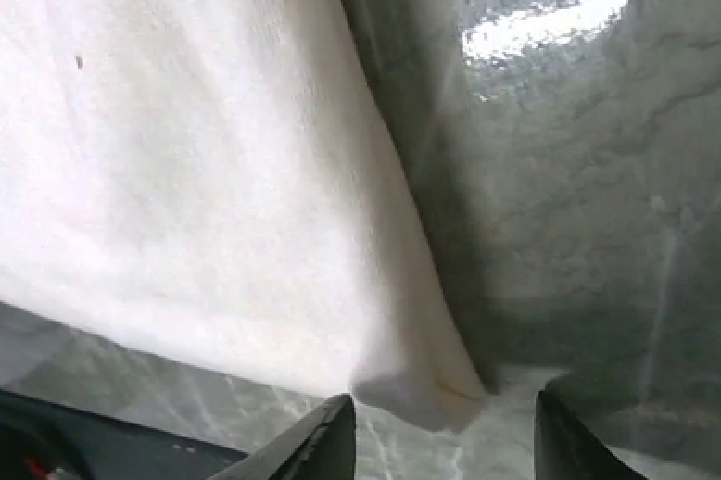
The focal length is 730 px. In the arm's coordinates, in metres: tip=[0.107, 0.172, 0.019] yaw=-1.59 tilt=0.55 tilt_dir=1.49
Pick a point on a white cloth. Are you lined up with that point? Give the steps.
White cloth: at (123, 130)
Where the gripper would land: (443, 412)
Offset right in the image ~ -0.059 m
Offset up in the image ~ 0.052 m
Image right, in the arm's axes = (cos(yaw), sin(yaw)) = (cos(-1.59), sin(-1.59)) = (-0.019, -1.000)
Image up, in the arm's axes = (-sin(yaw), cos(yaw)) = (1.000, -0.019)
Move = offset right * image right + offset up * image up = -0.059 * (-0.019, -1.000) + 0.052 * (1.000, -0.019) = (0.053, 0.058) m
Goal = tip + move = (0.107, 0.172) + (0.053, 0.058) = (0.160, 0.230) m
Length of the move = sqrt(0.053**2 + 0.058**2) = 0.079 m
Lined up (within 0.02 m)? 0.079 >= 0.02, so no
